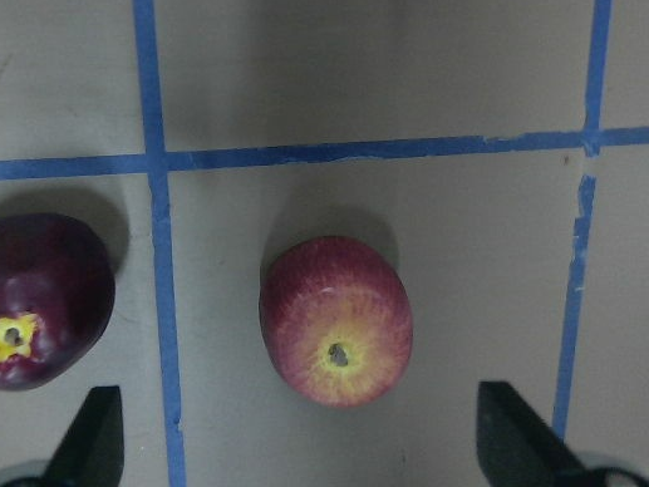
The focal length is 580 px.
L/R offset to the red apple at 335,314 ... Right by 0.025 meters.
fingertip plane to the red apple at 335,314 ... 0.103 meters.
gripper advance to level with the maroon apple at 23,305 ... 0.072 meters.
